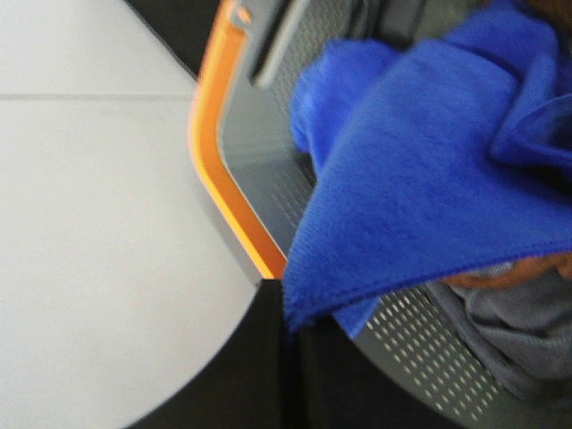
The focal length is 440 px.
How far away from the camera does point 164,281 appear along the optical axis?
0.473 m

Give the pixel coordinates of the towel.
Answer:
[429, 179]

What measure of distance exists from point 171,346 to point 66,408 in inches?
3.94

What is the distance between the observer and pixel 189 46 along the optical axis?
27.34 inches

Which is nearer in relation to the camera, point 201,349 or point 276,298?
point 276,298

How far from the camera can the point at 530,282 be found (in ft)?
1.135

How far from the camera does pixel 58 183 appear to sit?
1.616ft

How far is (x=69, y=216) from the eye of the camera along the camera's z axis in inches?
18.61

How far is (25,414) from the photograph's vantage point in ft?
1.132

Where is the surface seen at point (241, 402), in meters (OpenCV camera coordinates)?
(-0.006, 0.030, 0.065)

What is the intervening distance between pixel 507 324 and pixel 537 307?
2.8cm

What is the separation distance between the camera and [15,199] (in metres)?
0.458

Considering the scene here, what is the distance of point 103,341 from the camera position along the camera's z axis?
40.6 cm

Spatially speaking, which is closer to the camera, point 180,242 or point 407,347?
point 407,347

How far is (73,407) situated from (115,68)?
47.5 centimetres

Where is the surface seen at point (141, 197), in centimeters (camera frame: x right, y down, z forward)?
(-17.1, 0.4, 53.1)
